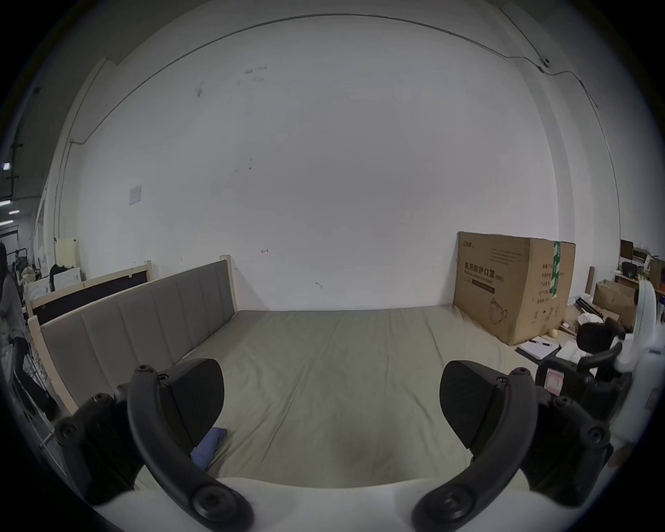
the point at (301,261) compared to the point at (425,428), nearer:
the point at (425,428)
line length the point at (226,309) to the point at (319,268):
639 millimetres
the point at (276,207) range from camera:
1138 millimetres
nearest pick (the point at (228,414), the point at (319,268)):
the point at (228,414)
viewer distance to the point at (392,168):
1071 millimetres
